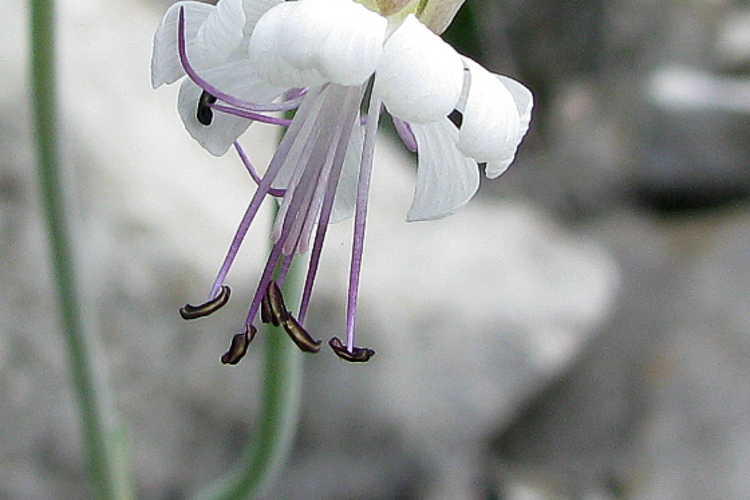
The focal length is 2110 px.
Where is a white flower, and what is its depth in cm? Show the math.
Position in the image: (328, 125)
Opposite edges: (152, 71), (496, 174)
Size in the image = sqrt((496 - 152)^2 + (174 - 71)^2) = 359 px
True size ≈ 1.9 cm
Depth = focal length * true size / size in the image = 2110 * 1.9 / 359 = 11.2 cm
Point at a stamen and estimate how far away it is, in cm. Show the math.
Position in the image: (362, 212)
Opposite edges: (348, 349), (375, 79)
Size in the image = sqrt((375 - 348)^2 + (349 - 79)^2) = 271 px
True size ≈ 1.4 cm
Depth = focal length * true size / size in the image = 2110 * 1.4 / 271 = 10.9 cm
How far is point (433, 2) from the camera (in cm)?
11.3
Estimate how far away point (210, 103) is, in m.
0.112
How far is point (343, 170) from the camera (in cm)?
11.4
